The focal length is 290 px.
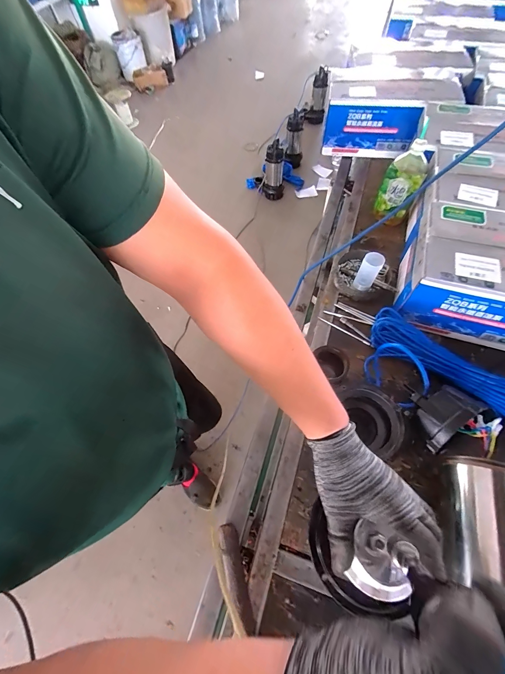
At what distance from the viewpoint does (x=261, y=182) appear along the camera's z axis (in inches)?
81.18

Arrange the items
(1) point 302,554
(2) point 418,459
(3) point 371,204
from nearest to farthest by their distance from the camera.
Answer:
1. (1) point 302,554
2. (2) point 418,459
3. (3) point 371,204

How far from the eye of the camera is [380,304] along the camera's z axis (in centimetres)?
71.6

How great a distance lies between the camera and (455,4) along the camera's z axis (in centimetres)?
121.1

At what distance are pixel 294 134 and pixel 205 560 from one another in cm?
254.1

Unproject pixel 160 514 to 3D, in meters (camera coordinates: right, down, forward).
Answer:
(-0.389, 0.747, 1.223)

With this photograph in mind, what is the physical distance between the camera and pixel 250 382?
1380 millimetres

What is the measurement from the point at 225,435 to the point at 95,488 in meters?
1.121

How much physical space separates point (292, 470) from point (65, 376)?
0.461m

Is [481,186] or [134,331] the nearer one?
[134,331]

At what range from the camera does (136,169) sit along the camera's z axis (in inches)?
9.09

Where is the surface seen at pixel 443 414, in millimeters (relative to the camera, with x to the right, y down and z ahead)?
(326, 132, 496)

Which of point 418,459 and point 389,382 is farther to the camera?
point 389,382

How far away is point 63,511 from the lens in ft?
0.808

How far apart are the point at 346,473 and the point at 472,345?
556 mm

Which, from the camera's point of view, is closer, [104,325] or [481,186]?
[104,325]

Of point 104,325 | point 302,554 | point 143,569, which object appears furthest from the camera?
point 143,569

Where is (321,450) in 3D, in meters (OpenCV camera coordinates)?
(0.081, 0.133, 0.341)

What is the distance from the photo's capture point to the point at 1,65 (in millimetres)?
163

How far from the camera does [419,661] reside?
0.129 meters

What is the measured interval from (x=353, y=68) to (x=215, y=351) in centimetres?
118.4

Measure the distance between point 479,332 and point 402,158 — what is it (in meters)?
0.474

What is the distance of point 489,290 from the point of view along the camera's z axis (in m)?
0.543
